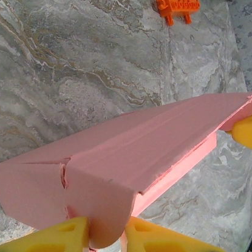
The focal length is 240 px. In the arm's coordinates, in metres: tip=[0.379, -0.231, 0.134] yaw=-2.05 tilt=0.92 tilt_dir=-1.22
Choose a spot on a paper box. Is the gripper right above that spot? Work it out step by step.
Paper box: at (146, 152)
Where the gripper would land: (97, 228)
Gap right in the image ≈ 0.025 m
Gap up in the image ≈ 0.032 m
Image right, in the arm's axes = (cos(yaw), sin(yaw)) = (cos(-2.05), sin(-2.05)) = (-0.461, -0.887)
Image up, in the arm's axes = (-sin(yaw), cos(yaw)) = (0.887, -0.461)
Move = gap right × image right + gap up × image up = 0.025 × (-0.461, -0.887) + 0.032 × (0.887, -0.461) = (0.017, -0.037) m
Target = tip + move = (0.379, -0.231) + (0.017, -0.037) = (0.396, -0.268) m
Distance to move = √(0.017² + (-0.037)²) = 0.041 m
Lined up (within 0.02 m)? 0.041 ≥ 0.02, so no
